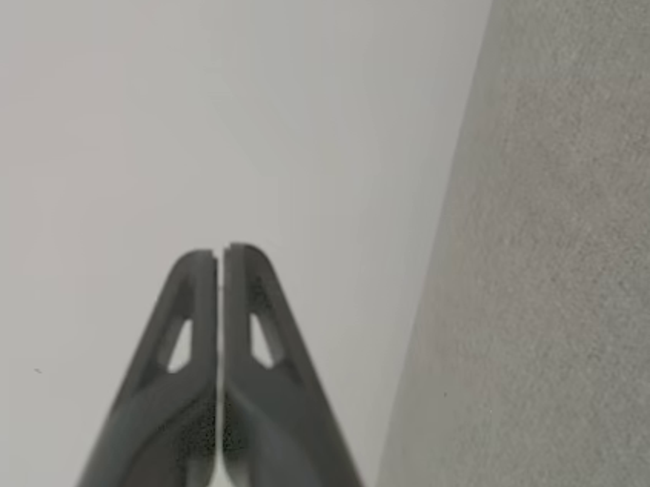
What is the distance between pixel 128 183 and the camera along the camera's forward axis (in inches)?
21.68

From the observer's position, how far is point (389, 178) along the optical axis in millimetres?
587

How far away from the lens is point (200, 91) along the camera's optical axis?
52.4cm

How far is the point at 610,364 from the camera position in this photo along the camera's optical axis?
28.1 centimetres

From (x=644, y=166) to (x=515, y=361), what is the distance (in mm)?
125

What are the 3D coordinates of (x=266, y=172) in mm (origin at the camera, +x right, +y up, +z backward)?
(-43, 52, -565)

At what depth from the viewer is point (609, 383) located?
28.4cm

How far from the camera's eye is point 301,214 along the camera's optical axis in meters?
0.588

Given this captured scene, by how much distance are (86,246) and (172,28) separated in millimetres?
184

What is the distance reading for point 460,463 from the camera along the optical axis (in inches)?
17.06

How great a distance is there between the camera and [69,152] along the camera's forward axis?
52.9 cm

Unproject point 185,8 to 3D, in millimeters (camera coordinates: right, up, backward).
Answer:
(-93, 158, -493)

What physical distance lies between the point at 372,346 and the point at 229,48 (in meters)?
0.282

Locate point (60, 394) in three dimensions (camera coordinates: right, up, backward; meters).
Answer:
(-0.221, -0.127, -0.636)

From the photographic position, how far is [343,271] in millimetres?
621

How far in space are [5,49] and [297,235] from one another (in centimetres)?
25.6

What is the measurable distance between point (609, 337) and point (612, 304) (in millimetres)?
11

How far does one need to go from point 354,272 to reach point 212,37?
0.222 metres
